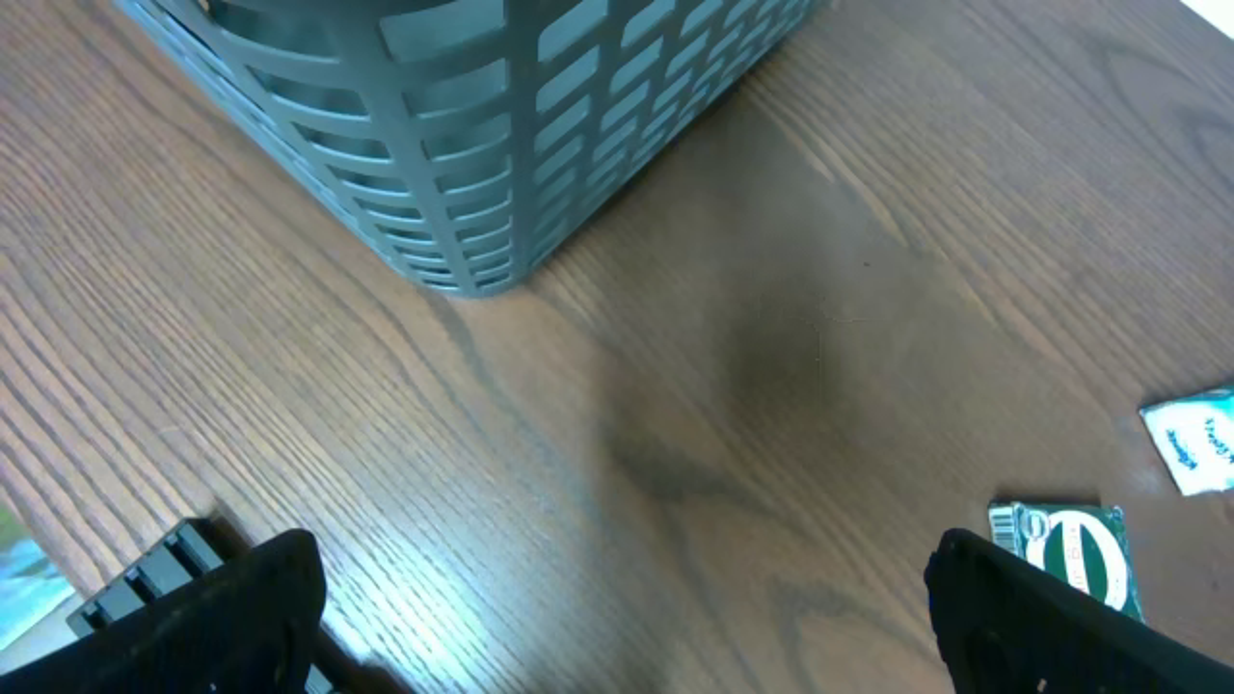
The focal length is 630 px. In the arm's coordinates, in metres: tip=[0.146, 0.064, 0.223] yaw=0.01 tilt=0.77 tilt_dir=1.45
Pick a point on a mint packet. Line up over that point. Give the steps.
Mint packet: pixel (1188, 423)
Where the gripper would land: (557, 553)
Gap right in the picture ≈ 0.358 m
Gap up in the picture ≈ 0.074 m
Picture right, in the arm's axes = (cos(yaw), sin(yaw)) = (cos(0.01), sin(0.01)) = (1.000, 0.010)
Picture up, in the arm's axes = (-sin(yaw), cos(yaw)) = (-0.010, 1.000)
Move = gap right × picture right + gap up × picture up = 0.358 × (1.000, 0.010) + 0.074 × (-0.010, 1.000) = (0.357, 0.078) m
Target = tip + move = (0.146, 0.064) + (0.357, 0.078) = (0.503, 0.142) m
Length of the move = √(0.357² + 0.078²) = 0.365 m
Lined up to begin with (within 0.02 m)? 0.365 ≥ 0.02, so no
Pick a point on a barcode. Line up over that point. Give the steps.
Barcode: pixel (1005, 511)
Where the gripper would land: (557, 553)
Gap right in the picture ≈ 0.240 m
Gap up in the picture ≈ 0.024 m
Picture right, in the arm's axes = (cos(yaw), sin(yaw)) = (cos(0.01), sin(0.01)) = (1.000, 0.010)
Picture up, in the arm's axes = (-sin(yaw), cos(yaw)) = (-0.010, 1.000)
Move = gap right × picture right + gap up × picture up = 0.240 × (1.000, 0.010) + 0.024 × (-0.010, 1.000) = (0.240, 0.026) m
Target = tip + move = (0.146, 0.064) + (0.240, 0.026) = (0.386, 0.090) m
Length of the move = √(0.240² + 0.026²) = 0.241 m
Lined up to begin with (within 0.02 m)? 0.241 ≥ 0.02, so no
